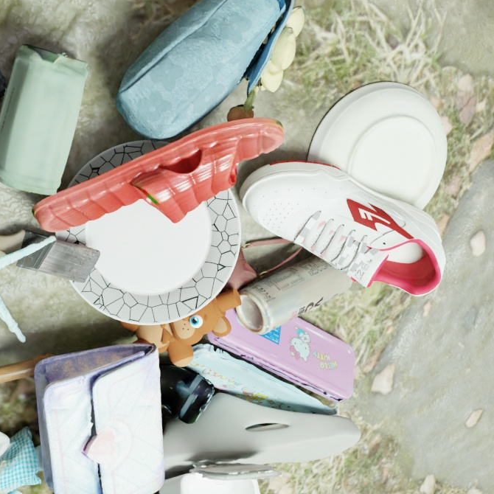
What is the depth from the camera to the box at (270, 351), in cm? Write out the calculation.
Edges: (197, 312), (353, 387)
Actual size parallel to the image plane ≈ 20.6 cm
Size in pixels = √((353 - 197)² + (387 - 312)²) = 173 px
Focal length ≈ 680 px
Depth = focal length · actual size / size in pixels = 680 · 20.6 / 173 = 81.0 cm
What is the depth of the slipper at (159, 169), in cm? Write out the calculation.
Edges: (45, 229), (281, 125)
Actual size parallel to the image plane ≈ 24.3 cm
Size in pixels = √((281 - 45)² + (229 - 125)²) = 258 px
Depth = focal length · actual size / size in pixels = 680 · 24.3 / 258 = 64.0 cm
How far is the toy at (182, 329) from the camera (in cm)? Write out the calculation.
Edges: (123, 326), (237, 290)
Actual size parallel to the image plane ≈ 12.8 cm
Size in pixels = √((237 - 123)² + (326 - 290)²) = 120 px
Depth = focal length · actual size / size in pixels = 680 · 12.8 / 120 = 72.5 cm
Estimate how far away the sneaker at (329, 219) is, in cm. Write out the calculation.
Edges: (246, 178), (442, 274)
Actual size parallel to the image plane ≈ 23.3 cm
Size in pixels = √((442 - 246)² + (274 - 178)²) = 218 px
Depth = focal length · actual size / size in pixels = 680 · 23.3 / 218 = 72.7 cm
